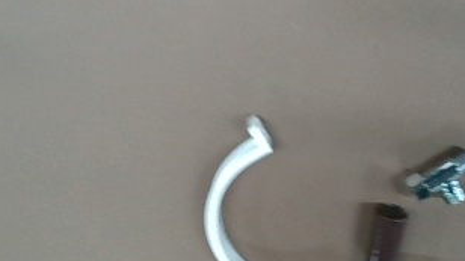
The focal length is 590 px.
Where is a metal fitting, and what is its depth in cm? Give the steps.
Pixel: (438, 178)
Endpoints: (431, 159), (461, 201)
Span in the image = √((461 − 431)² + (201 − 159)²) = 52 px
True span ≈ 4.5 cm
Depth = focal length × true span / span in the image = 590 × 4.5 / 52 = 51.1 cm
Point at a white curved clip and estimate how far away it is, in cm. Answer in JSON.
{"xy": [257, 148], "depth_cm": 49.3}
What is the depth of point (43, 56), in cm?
48.7
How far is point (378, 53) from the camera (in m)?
0.480
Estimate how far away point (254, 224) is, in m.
0.534
